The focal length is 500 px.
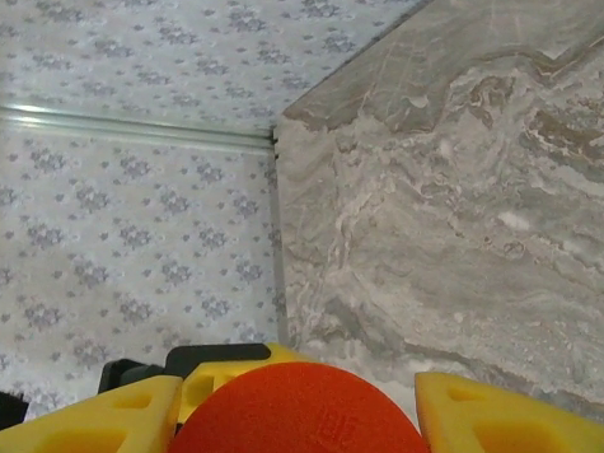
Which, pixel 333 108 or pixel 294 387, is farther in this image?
pixel 333 108

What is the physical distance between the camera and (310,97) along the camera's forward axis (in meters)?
0.756

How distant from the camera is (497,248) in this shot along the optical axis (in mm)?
460

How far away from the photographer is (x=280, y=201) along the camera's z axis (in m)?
0.834

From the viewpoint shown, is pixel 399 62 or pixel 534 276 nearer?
pixel 534 276

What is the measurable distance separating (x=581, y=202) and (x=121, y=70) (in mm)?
565

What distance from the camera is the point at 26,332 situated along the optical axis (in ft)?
2.252

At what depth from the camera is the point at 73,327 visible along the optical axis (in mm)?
717

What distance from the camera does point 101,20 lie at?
0.543 meters

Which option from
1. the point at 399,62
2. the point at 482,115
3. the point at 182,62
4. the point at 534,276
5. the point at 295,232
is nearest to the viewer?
the point at 534,276

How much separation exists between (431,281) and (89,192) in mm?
534

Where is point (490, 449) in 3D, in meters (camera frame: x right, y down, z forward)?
(0.024, 0.028, 0.064)

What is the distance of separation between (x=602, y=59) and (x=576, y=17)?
44 mm

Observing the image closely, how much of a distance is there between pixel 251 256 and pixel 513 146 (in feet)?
1.740

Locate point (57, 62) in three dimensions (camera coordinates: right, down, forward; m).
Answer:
(-0.315, -0.211, 0.623)

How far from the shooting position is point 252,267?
879 mm

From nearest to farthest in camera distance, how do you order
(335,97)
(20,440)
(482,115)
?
(20,440) → (482,115) → (335,97)

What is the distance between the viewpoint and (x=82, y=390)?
0.707m

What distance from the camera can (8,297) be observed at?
0.683 meters

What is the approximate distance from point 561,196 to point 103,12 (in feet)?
1.617

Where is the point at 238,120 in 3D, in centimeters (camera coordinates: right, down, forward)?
(-11.0, -18.4, 85.1)

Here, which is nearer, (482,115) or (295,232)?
(482,115)

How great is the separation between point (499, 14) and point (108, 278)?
0.628 m
